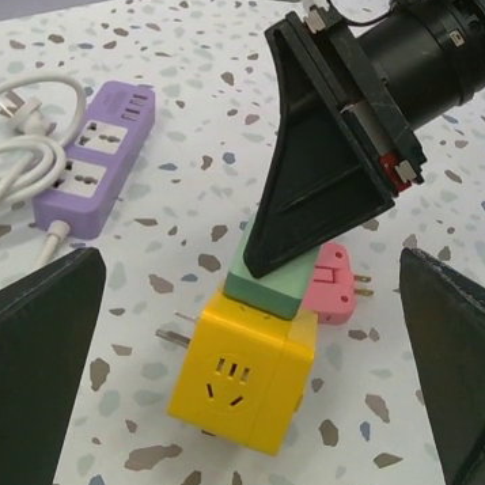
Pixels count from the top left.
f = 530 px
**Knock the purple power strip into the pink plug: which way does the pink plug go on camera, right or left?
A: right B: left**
A

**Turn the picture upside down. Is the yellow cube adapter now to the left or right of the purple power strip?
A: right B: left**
B

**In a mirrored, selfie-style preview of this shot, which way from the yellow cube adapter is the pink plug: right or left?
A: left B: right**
A

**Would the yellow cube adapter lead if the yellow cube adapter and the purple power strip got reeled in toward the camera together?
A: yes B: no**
A

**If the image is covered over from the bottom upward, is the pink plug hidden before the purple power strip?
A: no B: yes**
B

